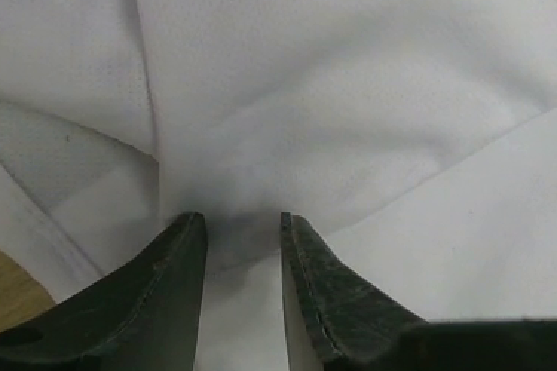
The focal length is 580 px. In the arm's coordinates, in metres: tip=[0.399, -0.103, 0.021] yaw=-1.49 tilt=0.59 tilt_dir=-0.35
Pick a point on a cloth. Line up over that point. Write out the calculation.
Cloth: at (427, 25)
Where the gripper would land: (240, 223)
Offset right in the image ≈ 0.047 m
Offset up in the image ≈ 0.048 m
Image right, in the arm's axes = (cos(yaw), sin(yaw)) = (cos(-1.49), sin(-1.49)) = (0.081, -0.997)
Image up, in the arm's axes = (-sin(yaw), cos(yaw)) = (0.997, 0.081)
Move = offset right × image right + offset up × image up = 0.047 × (0.081, -0.997) + 0.048 × (0.997, 0.081) = (0.052, -0.043) m
New position = tip + move = (0.399, -0.103) + (0.052, -0.043) = (0.451, -0.146) m
Distance to move = √(0.052² + (-0.043)²) = 0.067 m
Lined up to begin with (within 0.02 m)? 0.067 ≥ 0.02, so no
